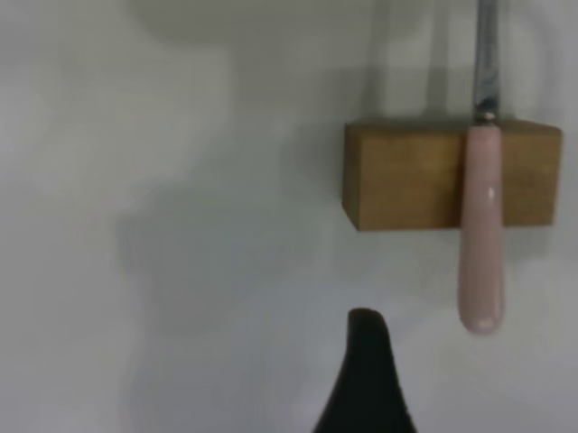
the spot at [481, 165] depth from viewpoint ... 6.4 inches
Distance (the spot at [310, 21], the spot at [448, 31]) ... 1.9 inches
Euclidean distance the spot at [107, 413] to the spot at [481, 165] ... 6.9 inches
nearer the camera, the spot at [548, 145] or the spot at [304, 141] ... the spot at [548, 145]
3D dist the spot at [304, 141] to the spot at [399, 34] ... 2.0 inches
